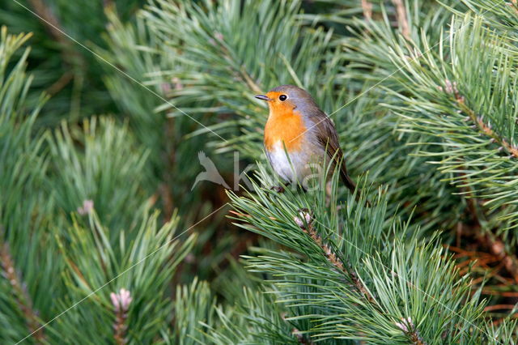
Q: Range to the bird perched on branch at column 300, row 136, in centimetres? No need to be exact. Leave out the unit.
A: 88
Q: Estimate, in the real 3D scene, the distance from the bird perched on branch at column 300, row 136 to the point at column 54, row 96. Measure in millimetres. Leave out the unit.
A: 286
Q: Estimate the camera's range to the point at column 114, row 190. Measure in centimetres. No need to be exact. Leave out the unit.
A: 81
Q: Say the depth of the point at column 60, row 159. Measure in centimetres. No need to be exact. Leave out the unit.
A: 84
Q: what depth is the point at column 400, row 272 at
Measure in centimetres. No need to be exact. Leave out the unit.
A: 62
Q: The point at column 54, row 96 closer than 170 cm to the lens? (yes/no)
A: Yes
